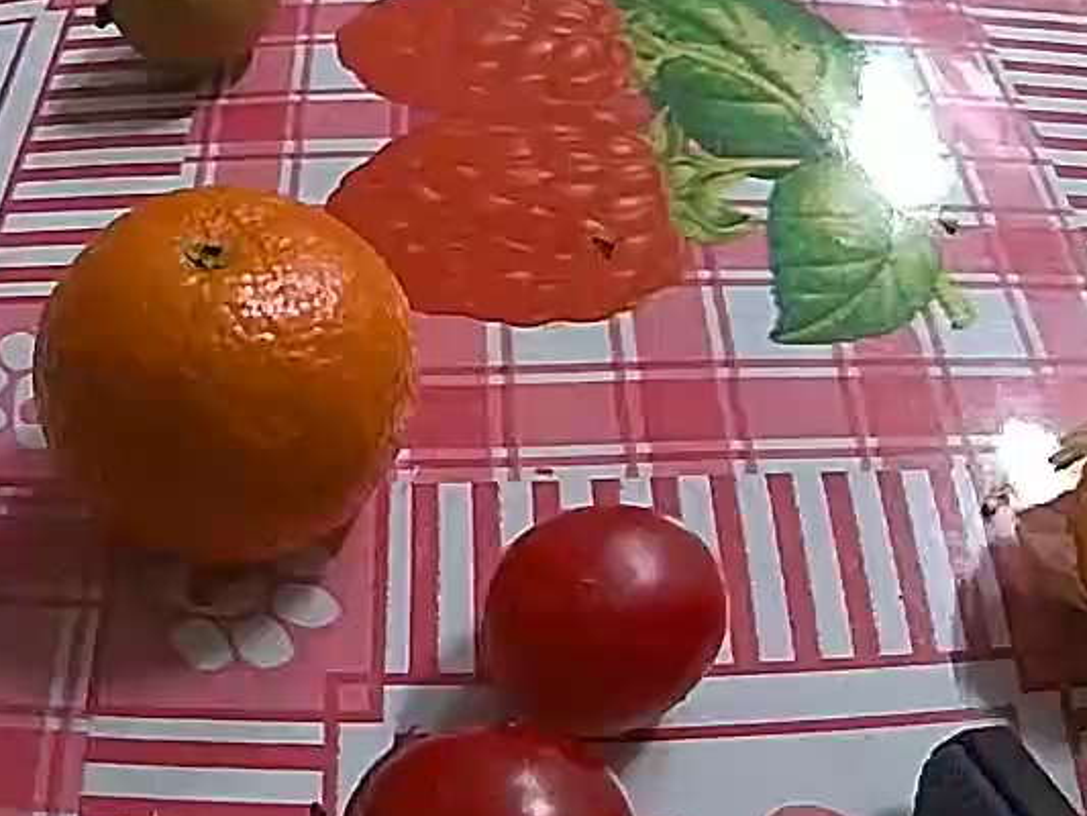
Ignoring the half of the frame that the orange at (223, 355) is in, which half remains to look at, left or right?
Right

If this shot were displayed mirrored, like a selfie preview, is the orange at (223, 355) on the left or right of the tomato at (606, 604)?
Right

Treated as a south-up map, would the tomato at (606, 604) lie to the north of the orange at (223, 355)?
Yes

